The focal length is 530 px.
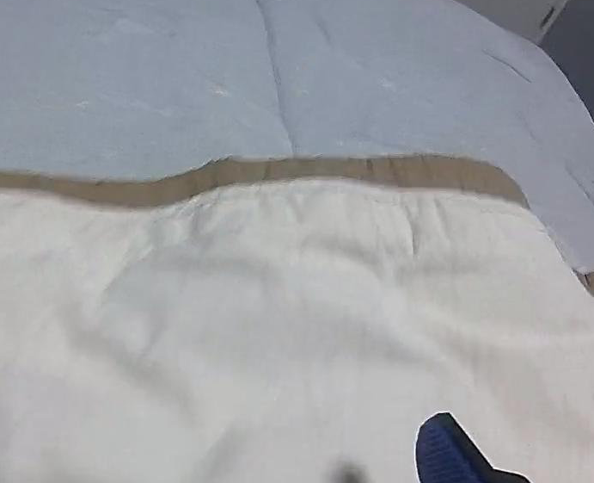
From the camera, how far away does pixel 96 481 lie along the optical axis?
0.123 metres

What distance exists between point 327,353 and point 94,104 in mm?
279

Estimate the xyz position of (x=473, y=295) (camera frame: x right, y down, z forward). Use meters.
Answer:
(0.069, 0.020, 0.198)

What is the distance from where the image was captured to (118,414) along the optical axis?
0.136m

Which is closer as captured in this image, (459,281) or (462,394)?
(462,394)

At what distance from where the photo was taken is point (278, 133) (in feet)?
1.364

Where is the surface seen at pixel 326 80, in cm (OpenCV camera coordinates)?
(3.2, -15.7, 50.2)

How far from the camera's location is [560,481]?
0.165 meters

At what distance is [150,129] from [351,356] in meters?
0.255

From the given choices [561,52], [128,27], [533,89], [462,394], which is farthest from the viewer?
[561,52]

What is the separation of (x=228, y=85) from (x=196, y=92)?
0.035 meters

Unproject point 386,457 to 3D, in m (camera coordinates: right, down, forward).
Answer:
(0.028, 0.063, 0.147)

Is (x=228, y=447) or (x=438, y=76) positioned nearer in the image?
(x=228, y=447)

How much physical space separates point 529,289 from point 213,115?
0.273 meters

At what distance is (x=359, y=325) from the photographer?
0.571ft

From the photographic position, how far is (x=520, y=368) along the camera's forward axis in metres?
0.185

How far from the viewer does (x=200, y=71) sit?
42.9 cm

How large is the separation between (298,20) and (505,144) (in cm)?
27.7

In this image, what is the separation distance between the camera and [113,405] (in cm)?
13.7

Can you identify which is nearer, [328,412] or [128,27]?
[328,412]

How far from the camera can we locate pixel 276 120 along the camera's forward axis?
16.76 inches

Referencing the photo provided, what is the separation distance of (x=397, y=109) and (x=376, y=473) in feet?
1.425

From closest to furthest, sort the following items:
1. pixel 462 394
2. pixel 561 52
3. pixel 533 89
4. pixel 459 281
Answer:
pixel 462 394 → pixel 459 281 → pixel 533 89 → pixel 561 52
